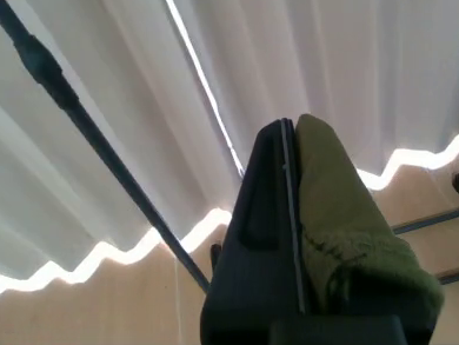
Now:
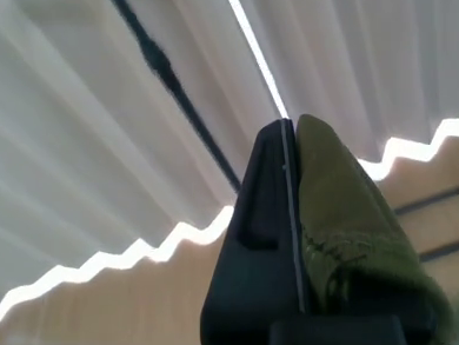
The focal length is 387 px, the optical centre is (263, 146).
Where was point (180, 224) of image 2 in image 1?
[101, 244]
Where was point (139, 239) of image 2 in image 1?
[50, 261]
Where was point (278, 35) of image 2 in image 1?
[220, 41]
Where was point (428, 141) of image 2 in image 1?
[380, 172]
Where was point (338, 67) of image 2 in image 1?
[288, 84]
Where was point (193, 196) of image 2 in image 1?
[117, 214]
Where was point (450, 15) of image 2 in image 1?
[413, 40]
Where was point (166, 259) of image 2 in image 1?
[83, 280]
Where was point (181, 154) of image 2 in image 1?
[103, 167]
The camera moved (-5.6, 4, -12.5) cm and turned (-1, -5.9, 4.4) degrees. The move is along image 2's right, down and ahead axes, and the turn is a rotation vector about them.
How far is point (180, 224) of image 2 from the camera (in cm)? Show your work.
Same point in image 1: (101, 244)
Lens distortion: small
Without the rotation = (101, 244) rotated by (1, 5.9, -4.4) degrees = (154, 244)
Shift in x = 154 - 180 = -26 px
Pixels from centre = 154 - 263 = -109 px
Depth = (focal length * move right - pixels from centre * move ahead) / shift = (387 * (-5.6) - (-109) * (-12.5)) / (-26) = (-2167.2 - 1362.5) / (-26) = -3529.7 / (-26) = 135.8 cm
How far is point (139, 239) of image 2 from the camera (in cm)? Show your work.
Same point in image 1: (50, 261)
Lens distortion: small
Without the rotation = (50, 261) rotated by (1, 5.9, -4.4) degrees = (109, 262)
Shift in x = 109 - 139 = -30 px
Pixels from centre = 109 - 263 = -154 px
Depth = (focal length * move right - pixels from centre * move ahead) / shift = (387 * (-5.6) - (-154) * (-12.5)) / (-30) = (-2167.2 - 1925) / (-30) = -4092.2 / (-30) = 136.4 cm
